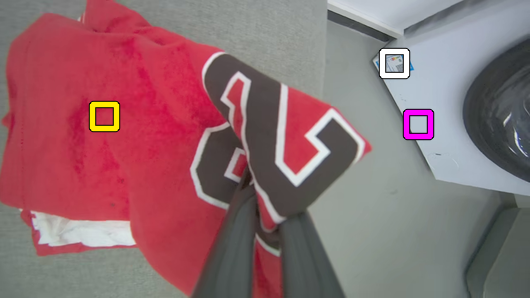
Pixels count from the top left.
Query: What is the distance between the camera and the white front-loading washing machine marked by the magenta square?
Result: Roughly 798 mm.
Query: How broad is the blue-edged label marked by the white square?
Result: Roughly 73 mm.
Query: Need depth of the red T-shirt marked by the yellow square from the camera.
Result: Roughly 132 mm.
